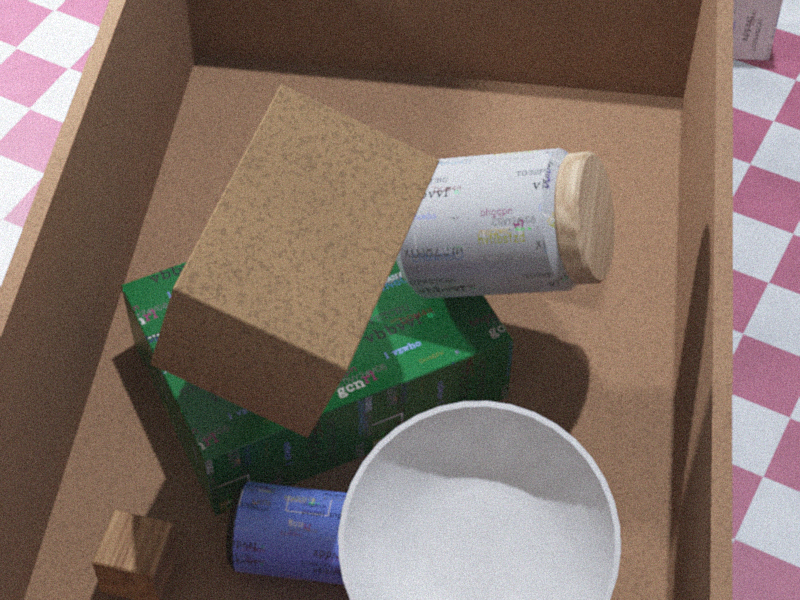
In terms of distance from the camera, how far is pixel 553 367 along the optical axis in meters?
1.025

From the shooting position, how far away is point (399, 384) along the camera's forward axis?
940 mm

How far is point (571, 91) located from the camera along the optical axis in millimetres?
1188

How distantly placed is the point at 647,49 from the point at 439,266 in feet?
1.065

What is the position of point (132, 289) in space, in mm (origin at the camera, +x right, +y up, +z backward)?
(-170, 7, -986)

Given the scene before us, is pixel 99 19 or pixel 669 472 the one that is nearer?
pixel 669 472

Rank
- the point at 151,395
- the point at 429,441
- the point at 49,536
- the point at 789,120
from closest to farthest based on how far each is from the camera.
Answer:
the point at 429,441 < the point at 49,536 < the point at 151,395 < the point at 789,120

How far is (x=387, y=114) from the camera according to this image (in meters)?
1.173

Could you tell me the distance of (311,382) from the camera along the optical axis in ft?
2.627

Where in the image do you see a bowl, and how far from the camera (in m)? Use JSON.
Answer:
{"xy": [479, 512], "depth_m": 0.882}

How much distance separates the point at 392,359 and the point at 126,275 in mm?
229

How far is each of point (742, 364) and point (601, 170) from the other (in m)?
0.188

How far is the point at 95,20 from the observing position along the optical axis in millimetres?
1246

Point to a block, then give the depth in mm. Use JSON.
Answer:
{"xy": [136, 556], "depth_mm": 896}

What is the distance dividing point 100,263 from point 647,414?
368 mm

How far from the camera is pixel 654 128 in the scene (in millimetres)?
1163

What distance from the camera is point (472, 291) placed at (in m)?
0.936

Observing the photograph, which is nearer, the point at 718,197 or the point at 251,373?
the point at 251,373

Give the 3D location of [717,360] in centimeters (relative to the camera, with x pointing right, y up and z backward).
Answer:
(16.8, -3.2, -82.1)
